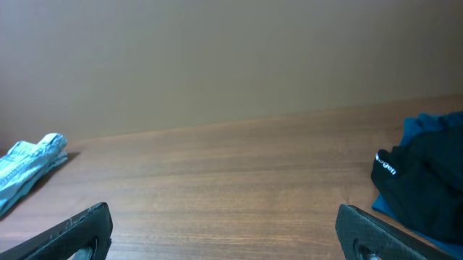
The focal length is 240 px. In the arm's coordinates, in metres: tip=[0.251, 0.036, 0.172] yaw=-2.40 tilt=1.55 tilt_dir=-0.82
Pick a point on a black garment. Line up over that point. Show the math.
Black garment: at (417, 173)
Where the gripper would land: below the image
Error right in the image: about 0.208 m
Error up in the image: about 0.171 m
Image right, in the arm's axes = (cos(yaw), sin(yaw)) = (cos(-2.40), sin(-2.40)) = (-0.737, -0.675)
Image up, in the arm's axes = (-sin(yaw), cos(yaw)) = (0.675, -0.737)
Move = error right * image right + error up * image up = 0.208 * (-0.737, -0.675) + 0.171 * (0.675, -0.737) = (-0.038, -0.266) m
Goal = tip + move = (0.251, 0.036) + (-0.038, -0.266) = (0.213, -0.230) m
Distance to move = sqrt((-0.038)^2 + (-0.266)^2) = 0.269 m
Already lined up (within 0.02 m)? 0.269 >= 0.02, so no
